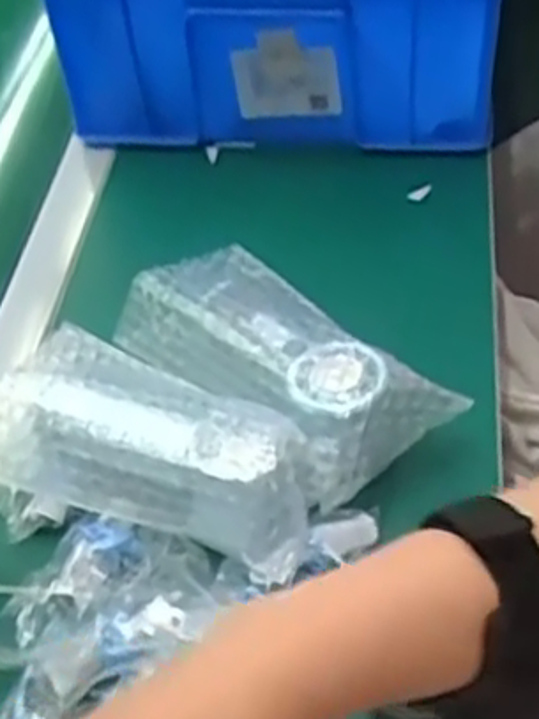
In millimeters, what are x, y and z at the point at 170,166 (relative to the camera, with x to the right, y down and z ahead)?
(-78, -152, 856)

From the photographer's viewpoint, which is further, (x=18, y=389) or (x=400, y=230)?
(x=400, y=230)

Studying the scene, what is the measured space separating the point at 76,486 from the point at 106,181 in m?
0.347

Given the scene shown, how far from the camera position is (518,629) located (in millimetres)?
331

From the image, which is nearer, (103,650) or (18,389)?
(103,650)

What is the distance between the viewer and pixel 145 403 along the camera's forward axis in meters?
0.595

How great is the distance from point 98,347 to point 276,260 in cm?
27.5

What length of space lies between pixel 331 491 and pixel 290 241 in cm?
33.6

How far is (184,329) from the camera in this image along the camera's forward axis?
65.5 cm

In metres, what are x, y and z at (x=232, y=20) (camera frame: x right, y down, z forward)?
(-0.026, -0.239, 0.762)

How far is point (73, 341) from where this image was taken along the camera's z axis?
0.652 m

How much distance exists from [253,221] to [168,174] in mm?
77

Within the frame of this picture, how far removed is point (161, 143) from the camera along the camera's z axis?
0.842 m

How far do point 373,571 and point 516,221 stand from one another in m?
1.080

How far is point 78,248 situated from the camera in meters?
0.866

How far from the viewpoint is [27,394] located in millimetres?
613

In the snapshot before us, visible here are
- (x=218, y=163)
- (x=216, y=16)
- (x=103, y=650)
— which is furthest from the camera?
(x=218, y=163)

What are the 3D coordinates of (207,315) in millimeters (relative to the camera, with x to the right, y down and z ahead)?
(-37, -26, 647)

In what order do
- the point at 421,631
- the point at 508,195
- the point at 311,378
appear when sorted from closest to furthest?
the point at 421,631, the point at 311,378, the point at 508,195

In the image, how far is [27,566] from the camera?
0.609 m

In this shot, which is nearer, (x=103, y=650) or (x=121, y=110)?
(x=103, y=650)

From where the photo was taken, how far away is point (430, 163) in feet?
2.733

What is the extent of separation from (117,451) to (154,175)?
1.121 feet
